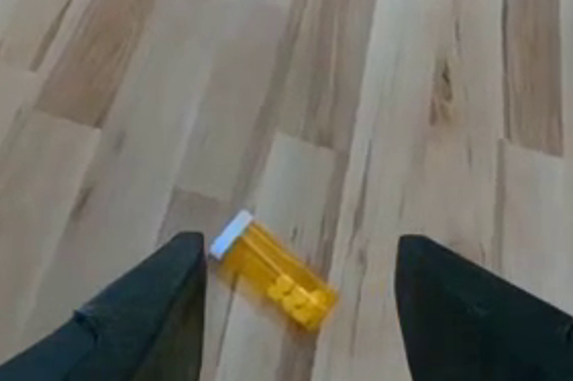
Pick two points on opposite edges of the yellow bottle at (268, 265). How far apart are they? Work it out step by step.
Actual size ≈ 6.3 cm
Opposite edges: (224, 228), (325, 314)
Size in the image = √((325 - 224)² + (314 - 228)²) = 133 px
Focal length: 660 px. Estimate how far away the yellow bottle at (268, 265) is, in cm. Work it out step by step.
Depth = focal length × actual size / size in the image = 660 × 6.3 / 133 = 31.3 cm
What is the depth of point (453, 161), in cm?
38.3
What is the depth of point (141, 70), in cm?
36.6
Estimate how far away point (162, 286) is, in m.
0.083
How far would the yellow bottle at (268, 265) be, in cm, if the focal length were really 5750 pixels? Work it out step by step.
Depth = focal length × actual size / size in the image = 5750 × 6.3 / 133 = 272.4 cm
